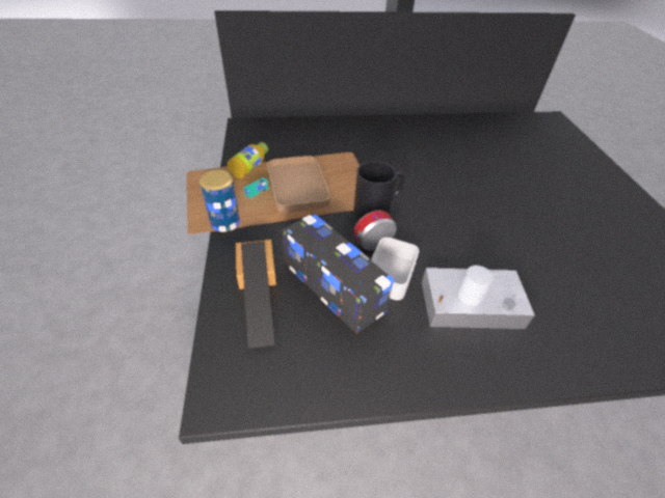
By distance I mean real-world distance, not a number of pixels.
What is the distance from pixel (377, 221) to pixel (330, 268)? about 165 mm
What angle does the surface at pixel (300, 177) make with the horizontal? about 0 deg
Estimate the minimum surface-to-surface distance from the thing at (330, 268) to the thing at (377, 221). about 58 mm
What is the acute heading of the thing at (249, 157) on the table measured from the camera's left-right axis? about 61 deg
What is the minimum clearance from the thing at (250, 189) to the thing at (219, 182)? about 62 mm
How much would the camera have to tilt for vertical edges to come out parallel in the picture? about 46 deg
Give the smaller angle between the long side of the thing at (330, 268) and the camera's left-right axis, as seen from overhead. about 49 deg
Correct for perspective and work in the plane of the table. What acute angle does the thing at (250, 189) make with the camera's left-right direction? about 45 deg
